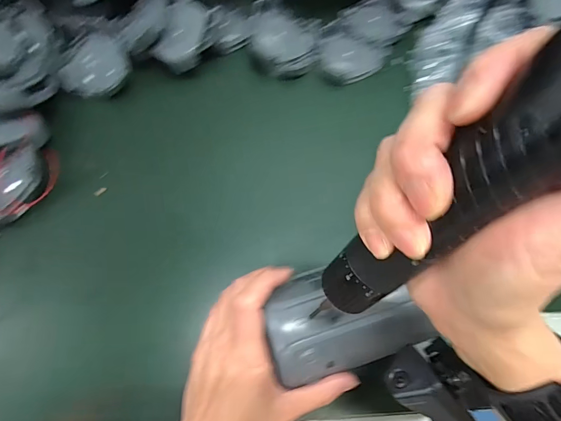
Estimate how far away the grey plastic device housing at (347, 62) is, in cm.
42.6
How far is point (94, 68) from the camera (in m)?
0.389
